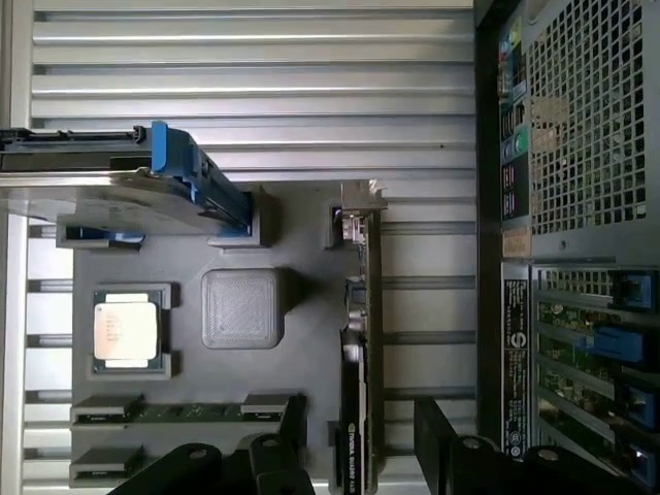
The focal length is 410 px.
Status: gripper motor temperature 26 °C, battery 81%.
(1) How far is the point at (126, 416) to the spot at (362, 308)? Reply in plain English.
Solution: Around 174 millimeters, point to point.
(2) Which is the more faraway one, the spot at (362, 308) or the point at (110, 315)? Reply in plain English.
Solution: I'd go with the point at (110, 315).
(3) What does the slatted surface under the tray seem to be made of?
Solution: It seems to be made of silvery metal, probably aluminium.
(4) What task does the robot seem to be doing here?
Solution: It seems to be sorting or placing computer parts into or out of a fitted tray next to an open computer.
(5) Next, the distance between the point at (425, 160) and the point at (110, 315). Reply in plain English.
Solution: My estimate is 242 millimeters.
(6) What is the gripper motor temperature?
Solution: The gripper motor temperature is 26 °C.
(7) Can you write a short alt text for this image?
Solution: Overhead view of computer components held in a grey tray on a slatted metal surface, with a computer case at the right and dark gripper fingers at the bottom.
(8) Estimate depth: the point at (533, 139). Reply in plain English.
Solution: It's 232 millimeters away.
